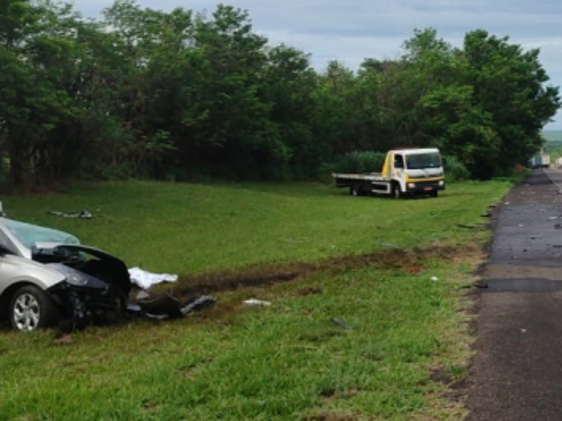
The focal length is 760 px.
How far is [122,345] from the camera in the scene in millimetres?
7774

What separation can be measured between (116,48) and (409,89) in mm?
30767

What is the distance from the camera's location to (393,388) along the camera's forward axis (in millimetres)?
5889

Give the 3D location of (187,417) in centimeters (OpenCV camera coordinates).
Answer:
(-65, 143, 530)

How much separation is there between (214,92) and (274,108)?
683 cm

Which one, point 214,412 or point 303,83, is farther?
point 303,83

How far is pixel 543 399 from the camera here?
554cm

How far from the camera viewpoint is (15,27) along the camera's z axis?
2310 cm

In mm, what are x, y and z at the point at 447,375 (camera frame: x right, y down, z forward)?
(1369, 1363, 6273)

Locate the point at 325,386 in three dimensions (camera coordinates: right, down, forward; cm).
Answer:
(34, 137, 592)

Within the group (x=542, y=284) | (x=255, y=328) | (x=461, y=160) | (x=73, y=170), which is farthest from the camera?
(x=461, y=160)

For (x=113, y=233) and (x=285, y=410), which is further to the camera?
(x=113, y=233)

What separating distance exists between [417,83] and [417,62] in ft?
15.7

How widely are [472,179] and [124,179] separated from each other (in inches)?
1231

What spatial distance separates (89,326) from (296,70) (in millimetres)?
38817

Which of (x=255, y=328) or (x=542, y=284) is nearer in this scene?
(x=255, y=328)

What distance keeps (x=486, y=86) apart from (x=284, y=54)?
1081 inches

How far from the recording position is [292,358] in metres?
6.73

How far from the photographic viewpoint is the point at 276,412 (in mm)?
5370

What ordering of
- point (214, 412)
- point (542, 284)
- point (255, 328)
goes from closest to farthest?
point (214, 412) < point (255, 328) < point (542, 284)

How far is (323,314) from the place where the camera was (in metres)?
8.85

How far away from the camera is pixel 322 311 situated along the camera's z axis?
9048 millimetres

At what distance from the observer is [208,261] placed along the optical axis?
1418 cm
